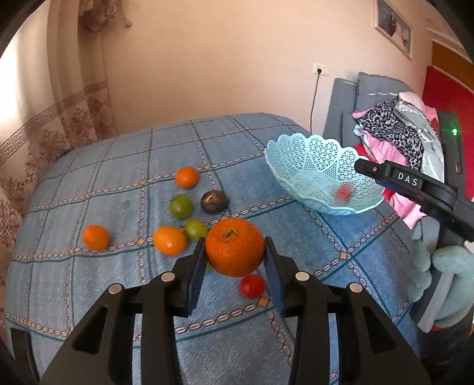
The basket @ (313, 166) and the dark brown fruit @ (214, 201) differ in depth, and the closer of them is the dark brown fruit.
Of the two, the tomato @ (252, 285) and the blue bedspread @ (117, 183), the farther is the blue bedspread.
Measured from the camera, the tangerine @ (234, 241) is 0.10 m away.
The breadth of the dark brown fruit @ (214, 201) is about 0.04 m.
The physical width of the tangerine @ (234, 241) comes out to 0.04 m.
